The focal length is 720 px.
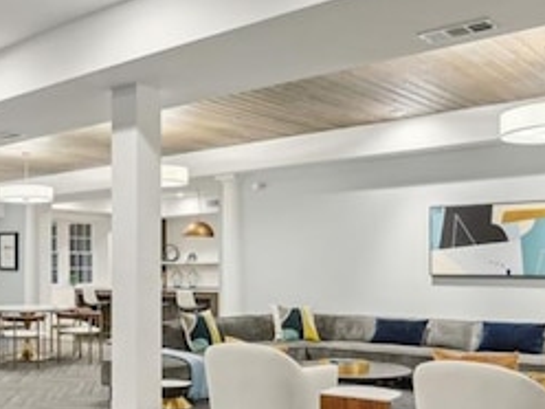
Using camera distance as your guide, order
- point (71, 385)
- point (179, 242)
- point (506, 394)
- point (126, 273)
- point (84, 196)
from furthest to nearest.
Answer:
point (179, 242) → point (84, 196) → point (71, 385) → point (126, 273) → point (506, 394)

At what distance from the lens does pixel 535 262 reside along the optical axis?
8.36 metres

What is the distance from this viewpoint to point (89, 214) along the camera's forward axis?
15842 mm

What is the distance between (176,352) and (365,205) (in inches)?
140

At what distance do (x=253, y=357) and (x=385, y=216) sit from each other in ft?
16.1

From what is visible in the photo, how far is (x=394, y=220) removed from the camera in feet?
30.8

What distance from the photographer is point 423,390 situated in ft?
13.9

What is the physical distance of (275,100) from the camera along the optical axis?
7.35 metres

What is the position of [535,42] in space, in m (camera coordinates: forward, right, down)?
(5.90, 1.92, -1.19)

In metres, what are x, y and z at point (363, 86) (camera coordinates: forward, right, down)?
(7.00, 0.80, -1.07)

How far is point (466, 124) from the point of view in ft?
26.8

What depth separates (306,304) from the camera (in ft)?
32.6

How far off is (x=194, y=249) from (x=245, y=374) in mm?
10570

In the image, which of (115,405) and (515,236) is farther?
(515,236)

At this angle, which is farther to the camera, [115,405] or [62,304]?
[62,304]

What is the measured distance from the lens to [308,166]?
998cm

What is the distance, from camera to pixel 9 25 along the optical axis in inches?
205

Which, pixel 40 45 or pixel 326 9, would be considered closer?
pixel 326 9

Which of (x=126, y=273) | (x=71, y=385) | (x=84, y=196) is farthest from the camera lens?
(x=84, y=196)

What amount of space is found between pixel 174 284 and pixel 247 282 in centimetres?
503

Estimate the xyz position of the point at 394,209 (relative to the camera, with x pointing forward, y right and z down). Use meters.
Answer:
(9.39, 1.48, 0.10)

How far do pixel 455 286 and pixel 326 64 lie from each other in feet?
14.9

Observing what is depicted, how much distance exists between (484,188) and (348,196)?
5.71ft
